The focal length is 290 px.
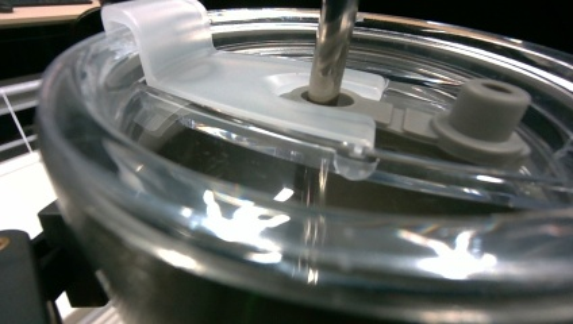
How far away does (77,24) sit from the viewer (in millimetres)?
1321

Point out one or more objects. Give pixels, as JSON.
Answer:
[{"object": "grey plug", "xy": [488, 111]}, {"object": "clear lid", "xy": [223, 128]}, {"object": "straw", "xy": [334, 46]}]
